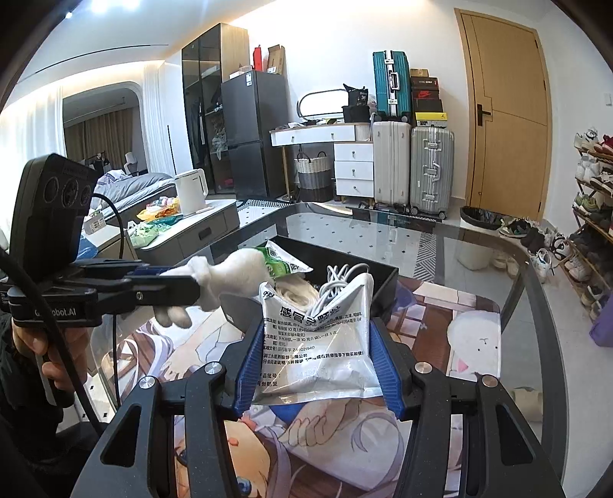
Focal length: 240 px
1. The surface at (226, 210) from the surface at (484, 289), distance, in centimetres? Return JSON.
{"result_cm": 113.8}
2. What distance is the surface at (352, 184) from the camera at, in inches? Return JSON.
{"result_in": 76.1}
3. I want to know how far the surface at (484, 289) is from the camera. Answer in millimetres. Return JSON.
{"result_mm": 316}
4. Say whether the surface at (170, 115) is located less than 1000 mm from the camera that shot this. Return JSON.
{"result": false}
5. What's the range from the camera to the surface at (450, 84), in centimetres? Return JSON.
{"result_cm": 139.4}
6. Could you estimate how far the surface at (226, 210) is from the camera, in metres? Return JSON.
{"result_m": 1.116}
